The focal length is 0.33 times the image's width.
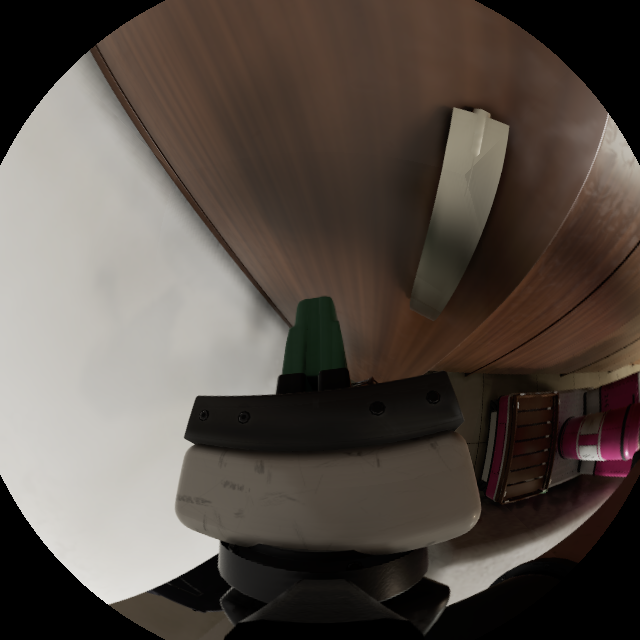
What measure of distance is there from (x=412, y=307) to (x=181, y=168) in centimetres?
33.0

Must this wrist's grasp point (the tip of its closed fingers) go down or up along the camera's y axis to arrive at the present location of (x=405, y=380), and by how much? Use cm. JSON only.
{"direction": "down", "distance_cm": 1.8}

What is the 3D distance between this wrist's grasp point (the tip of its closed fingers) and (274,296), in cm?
39.8

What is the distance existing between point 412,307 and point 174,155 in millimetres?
331

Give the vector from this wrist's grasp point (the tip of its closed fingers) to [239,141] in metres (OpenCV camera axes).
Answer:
(-0.063, -0.140, -0.014)

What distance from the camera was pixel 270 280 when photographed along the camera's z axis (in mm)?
408

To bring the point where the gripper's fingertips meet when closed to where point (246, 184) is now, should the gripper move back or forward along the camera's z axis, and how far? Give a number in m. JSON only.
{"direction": "forward", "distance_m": 0.037}

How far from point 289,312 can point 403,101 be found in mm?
528

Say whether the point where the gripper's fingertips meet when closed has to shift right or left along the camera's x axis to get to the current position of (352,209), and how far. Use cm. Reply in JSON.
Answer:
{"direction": "right", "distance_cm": 2.1}

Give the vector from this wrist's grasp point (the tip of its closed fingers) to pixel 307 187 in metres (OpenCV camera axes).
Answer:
(-0.009, -0.096, 0.002)

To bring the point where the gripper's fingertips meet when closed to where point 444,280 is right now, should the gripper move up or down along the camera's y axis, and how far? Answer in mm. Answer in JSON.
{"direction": "up", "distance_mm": 20}

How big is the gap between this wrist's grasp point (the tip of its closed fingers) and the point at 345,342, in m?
0.333

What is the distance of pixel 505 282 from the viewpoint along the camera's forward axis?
0.090m

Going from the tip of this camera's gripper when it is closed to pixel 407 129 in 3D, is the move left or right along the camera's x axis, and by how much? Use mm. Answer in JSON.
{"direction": "right", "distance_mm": 37}

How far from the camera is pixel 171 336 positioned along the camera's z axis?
0.289 m

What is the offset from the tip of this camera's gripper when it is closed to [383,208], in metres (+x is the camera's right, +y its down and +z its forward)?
(0.037, -0.068, -0.019)

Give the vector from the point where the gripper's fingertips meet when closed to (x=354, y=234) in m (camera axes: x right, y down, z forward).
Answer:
(0.025, -0.065, 0.019)

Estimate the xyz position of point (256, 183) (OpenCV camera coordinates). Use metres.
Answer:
(-0.057, -0.122, 0.159)

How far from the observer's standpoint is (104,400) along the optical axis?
16.3 cm

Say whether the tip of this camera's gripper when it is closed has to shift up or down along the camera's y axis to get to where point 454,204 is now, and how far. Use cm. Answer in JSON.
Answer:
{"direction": "up", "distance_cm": 4.3}
